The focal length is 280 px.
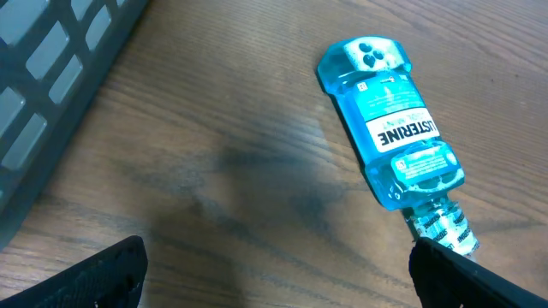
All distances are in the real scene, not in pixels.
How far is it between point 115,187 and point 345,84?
17.6cm

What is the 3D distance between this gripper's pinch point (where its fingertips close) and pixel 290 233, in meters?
0.10

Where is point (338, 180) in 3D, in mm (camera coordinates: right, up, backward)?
(48, -20, -211)

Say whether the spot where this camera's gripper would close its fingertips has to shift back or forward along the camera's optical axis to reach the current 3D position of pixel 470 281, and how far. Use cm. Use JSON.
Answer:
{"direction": "back", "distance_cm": 3.0}

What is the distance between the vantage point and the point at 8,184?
0.420ft

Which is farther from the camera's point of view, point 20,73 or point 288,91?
point 288,91

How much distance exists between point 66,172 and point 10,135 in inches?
2.36

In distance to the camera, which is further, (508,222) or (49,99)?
(508,222)

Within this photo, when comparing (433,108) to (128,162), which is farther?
(433,108)

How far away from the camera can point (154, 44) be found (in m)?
0.22

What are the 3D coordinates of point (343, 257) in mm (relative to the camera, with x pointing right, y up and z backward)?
(47, -71, -192)

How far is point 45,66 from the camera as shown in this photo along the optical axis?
0.12 m

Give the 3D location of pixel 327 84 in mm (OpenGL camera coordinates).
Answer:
(42, 57, -225)

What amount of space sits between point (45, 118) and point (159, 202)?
0.247 feet

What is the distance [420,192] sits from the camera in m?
0.19

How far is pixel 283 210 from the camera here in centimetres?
19.4

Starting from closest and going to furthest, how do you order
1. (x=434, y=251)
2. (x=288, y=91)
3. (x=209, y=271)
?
(x=434, y=251) → (x=209, y=271) → (x=288, y=91)

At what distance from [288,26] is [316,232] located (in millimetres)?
183

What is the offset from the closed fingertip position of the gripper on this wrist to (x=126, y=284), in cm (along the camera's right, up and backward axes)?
(-4.7, -0.8, 0.7)

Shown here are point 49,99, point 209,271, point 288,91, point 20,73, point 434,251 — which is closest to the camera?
point 434,251

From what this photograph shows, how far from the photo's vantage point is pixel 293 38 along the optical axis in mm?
250

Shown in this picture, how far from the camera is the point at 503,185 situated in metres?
0.24

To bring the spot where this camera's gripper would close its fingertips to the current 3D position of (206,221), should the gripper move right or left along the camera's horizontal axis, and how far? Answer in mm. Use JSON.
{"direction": "left", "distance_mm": 44}

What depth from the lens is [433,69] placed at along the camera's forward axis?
276 mm

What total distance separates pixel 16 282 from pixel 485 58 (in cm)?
43.4

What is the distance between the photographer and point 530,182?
25.2cm

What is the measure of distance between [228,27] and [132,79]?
0.298ft
